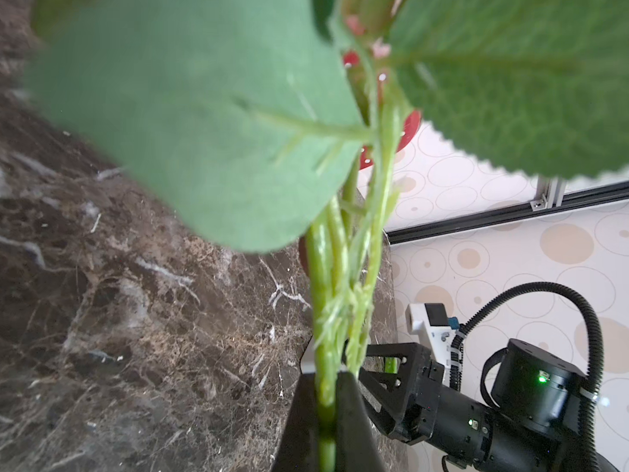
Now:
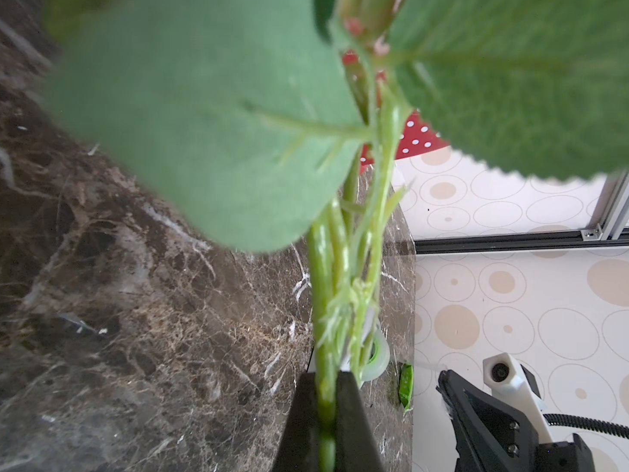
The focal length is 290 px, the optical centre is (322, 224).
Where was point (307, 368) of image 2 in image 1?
[293, 364]
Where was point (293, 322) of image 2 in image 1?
[272, 327]
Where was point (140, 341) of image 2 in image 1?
[148, 361]
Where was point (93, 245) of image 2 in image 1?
[104, 297]
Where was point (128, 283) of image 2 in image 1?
[133, 319]
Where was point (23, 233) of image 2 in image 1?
[56, 298]
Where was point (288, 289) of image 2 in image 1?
[264, 301]
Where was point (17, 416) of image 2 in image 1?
[71, 424]
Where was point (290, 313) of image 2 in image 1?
[269, 320]
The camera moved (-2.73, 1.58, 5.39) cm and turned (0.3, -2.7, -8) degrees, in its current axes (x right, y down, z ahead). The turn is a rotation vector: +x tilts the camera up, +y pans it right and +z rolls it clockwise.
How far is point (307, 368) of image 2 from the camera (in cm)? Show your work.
In image 1: (293, 364)
Lens distortion: small, but non-square pixels can throw off triangulation
Depth ≈ 27.7 cm
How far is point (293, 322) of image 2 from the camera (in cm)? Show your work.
In image 1: (272, 327)
Lens distortion: small, but non-square pixels can throw off triangulation
Depth ≈ 26.4 cm
